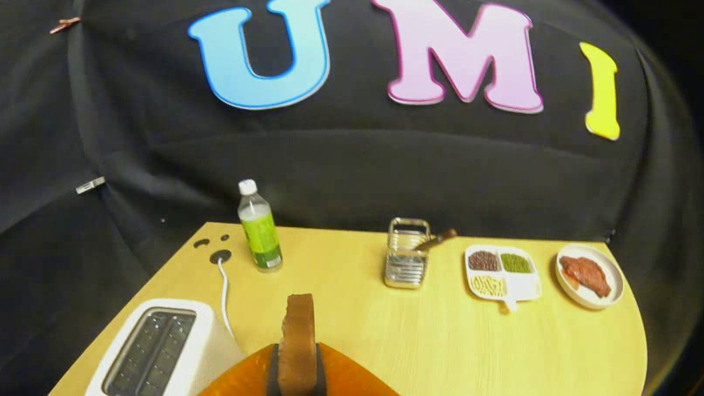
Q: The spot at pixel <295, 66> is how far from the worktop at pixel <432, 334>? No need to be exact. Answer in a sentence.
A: The distance of the worktop at pixel <432, 334> from the spot at pixel <295, 66> is about 0.65 m.
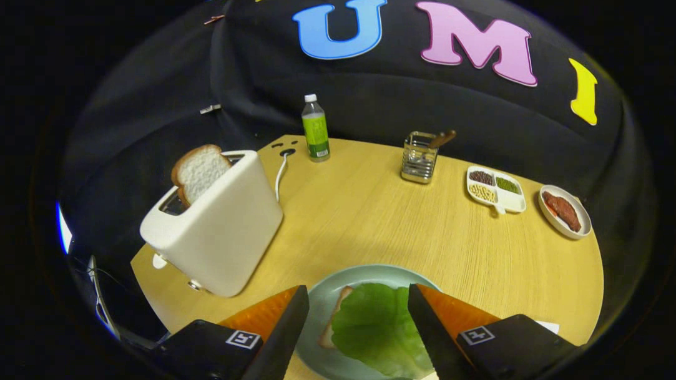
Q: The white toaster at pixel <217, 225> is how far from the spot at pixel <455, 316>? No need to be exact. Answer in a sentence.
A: The distance of the spot at pixel <455, 316> from the white toaster at pixel <217, 225> is about 0.27 m.
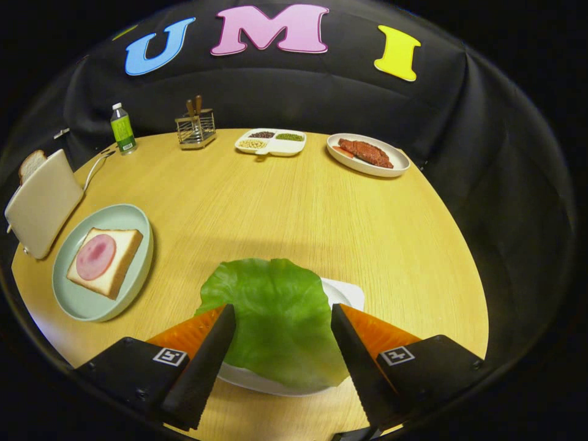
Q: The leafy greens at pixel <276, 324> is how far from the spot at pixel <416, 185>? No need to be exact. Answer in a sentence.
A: The distance of the spot at pixel <416, 185> from the leafy greens at pixel <276, 324> is about 0.41 m.
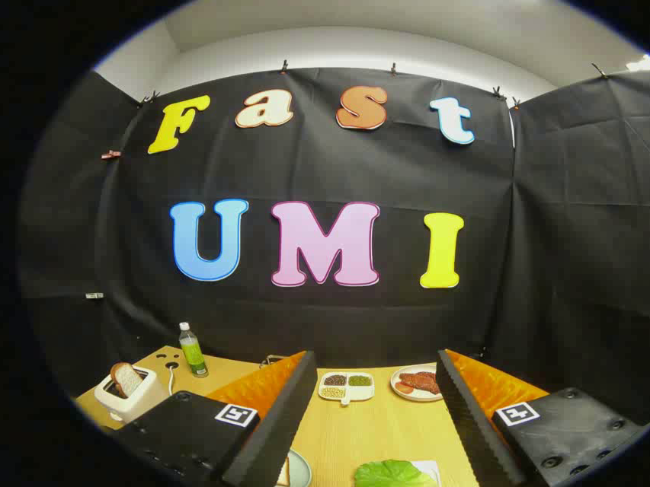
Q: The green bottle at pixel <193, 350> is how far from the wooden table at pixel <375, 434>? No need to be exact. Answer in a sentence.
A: The distance of the wooden table at pixel <375, 434> from the green bottle at pixel <193, 350> is about 0.59 m.
